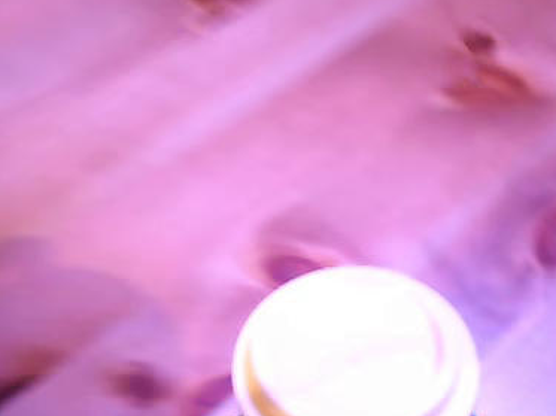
Between the small cream-white capsule seen at (x=355, y=370) and the point at (x=3, y=210), which is nearer the lens? Answer: The small cream-white capsule seen at (x=355, y=370)
Which sits in front relative to the camera, the point at (x=319, y=69) or the point at (x=143, y=239)? Answer: The point at (x=143, y=239)
what depth is the point at (x=422, y=367) at
(in centimetres) Answer: 8.7cm
Give me the range from the camera to the point at (x=143, y=292). (in centimetres) Answer: 24.2cm
If I'm looking through this camera, how far away is the point at (x=148, y=87), in centimetres? Answer: 29.2cm
What's the distance to the point at (x=175, y=134) from the camera position, in centimetres? Answer: 27.9cm
Please compute the straight-line distance between the point at (x=143, y=239) and the small cream-white capsule seen at (x=355, y=370). (in centimetres) Answer: 17.6cm
what's the real distance the point at (x=319, y=69) to the point at (x=3, y=210)
(in centimetres) Answer: 14.1cm
